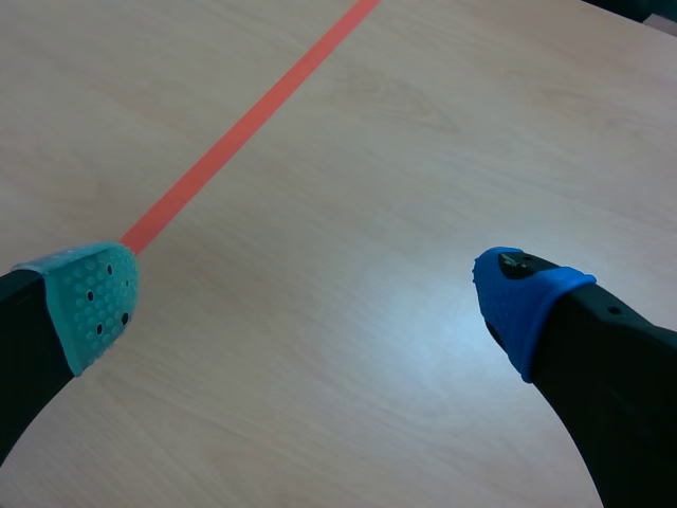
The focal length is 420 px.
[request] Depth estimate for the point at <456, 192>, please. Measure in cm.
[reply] About 36.1cm.
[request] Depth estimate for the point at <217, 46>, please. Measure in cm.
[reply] About 41.8cm.
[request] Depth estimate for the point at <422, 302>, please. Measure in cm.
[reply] About 31.1cm.
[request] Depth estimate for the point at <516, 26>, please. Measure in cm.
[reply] About 47.8cm.
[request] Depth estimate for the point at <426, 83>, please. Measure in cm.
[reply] About 42.0cm.
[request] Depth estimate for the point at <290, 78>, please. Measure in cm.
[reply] About 40.6cm.
